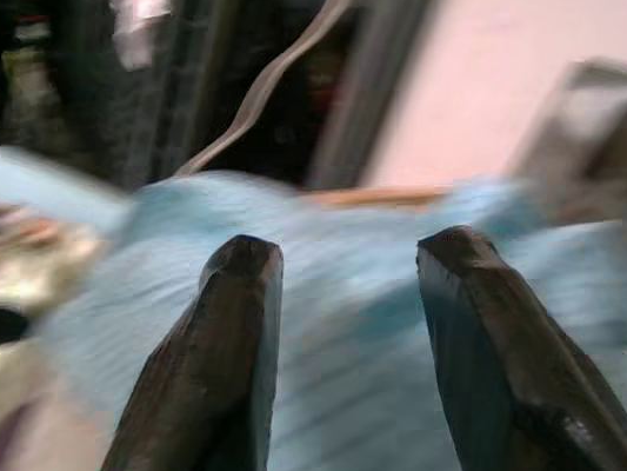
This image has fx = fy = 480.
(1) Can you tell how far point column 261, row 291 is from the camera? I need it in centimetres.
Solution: 7.5 centimetres
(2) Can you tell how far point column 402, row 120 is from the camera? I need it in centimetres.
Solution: 83.0 centimetres
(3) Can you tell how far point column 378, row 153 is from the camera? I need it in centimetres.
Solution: 86.5 centimetres
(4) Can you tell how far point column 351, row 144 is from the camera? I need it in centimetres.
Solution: 86.8 centimetres
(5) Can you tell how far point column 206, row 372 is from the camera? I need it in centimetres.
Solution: 6.2 centimetres
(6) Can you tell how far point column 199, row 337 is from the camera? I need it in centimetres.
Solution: 6.6 centimetres
